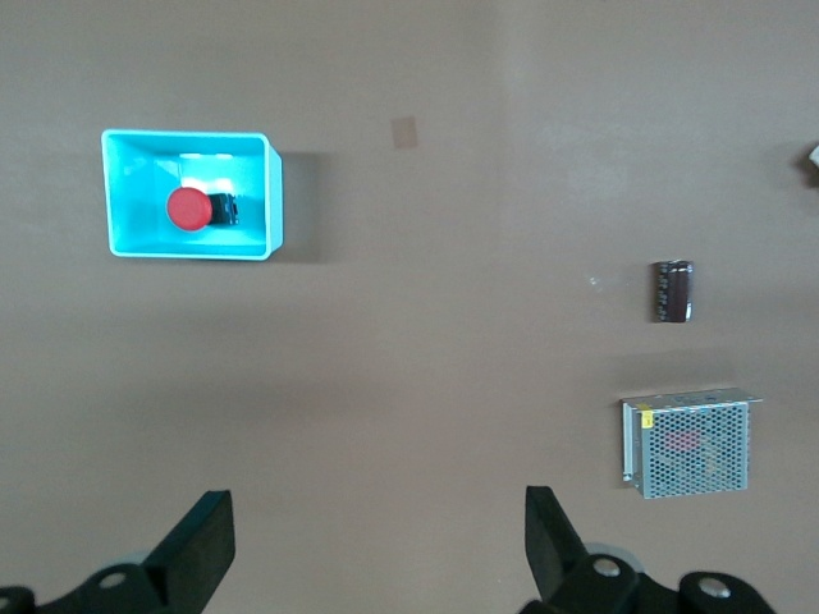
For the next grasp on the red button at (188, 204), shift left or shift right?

left

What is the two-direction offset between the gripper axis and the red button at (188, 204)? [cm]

left: 18.4 cm, then up: 13.2 cm

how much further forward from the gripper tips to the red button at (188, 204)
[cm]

roughly 27.3 cm

